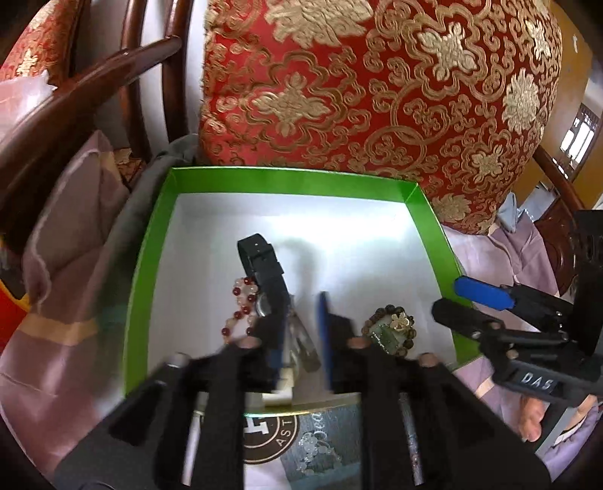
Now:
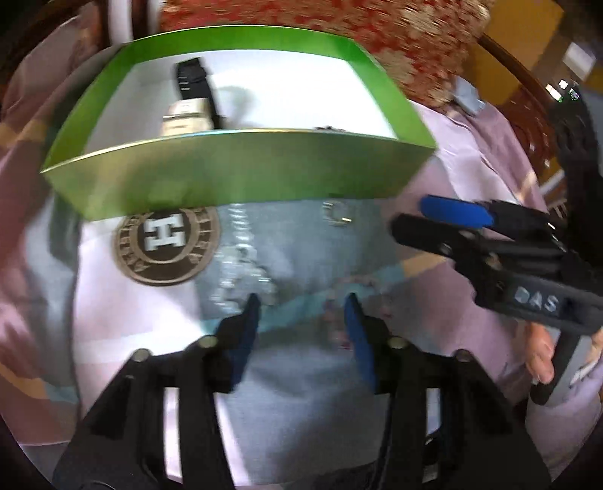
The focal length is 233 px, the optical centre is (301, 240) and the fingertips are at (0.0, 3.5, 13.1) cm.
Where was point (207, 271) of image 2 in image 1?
[291, 452]
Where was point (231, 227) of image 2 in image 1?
[309, 419]
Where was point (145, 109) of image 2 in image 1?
[203, 265]
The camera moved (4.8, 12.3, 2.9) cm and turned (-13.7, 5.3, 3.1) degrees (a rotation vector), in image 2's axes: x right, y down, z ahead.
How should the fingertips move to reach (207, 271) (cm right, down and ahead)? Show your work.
Same point in image 1: (291, 452)
Lens distortion: too large to triangulate
Depth ≈ 14.4 cm
Right of the camera ≈ -6.2 cm
Down from the camera ≈ 2.1 cm
Offset = (right, down, depth) - fingertips = (-6.2, 2.1, 14.4) - (0.0, 3.5, 13.1) = (-6.2, -1.4, 1.3) cm
Between the fingers? no
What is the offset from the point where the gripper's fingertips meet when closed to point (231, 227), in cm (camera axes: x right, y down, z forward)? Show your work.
Same point in image 1: (309, 419)
Lens distortion: too large to triangulate
Depth ≈ 16.1 cm
Right of the camera ≈ -5.0 cm
Down from the camera ≈ -0.9 cm
Offset = (right, down, depth) - fingertips = (-5.0, -0.9, 16.1) - (0.0, 3.5, 13.1) = (-5.0, -4.4, 3.0) cm
Between the fingers? no
